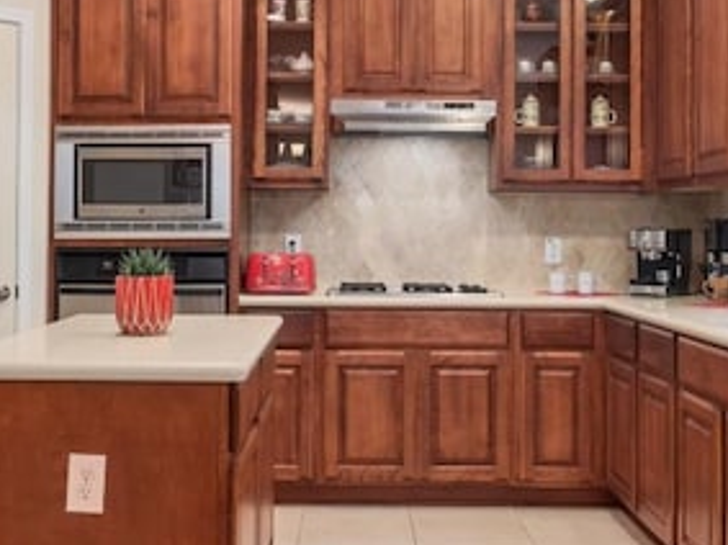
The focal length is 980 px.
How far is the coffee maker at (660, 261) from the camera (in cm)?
453.1
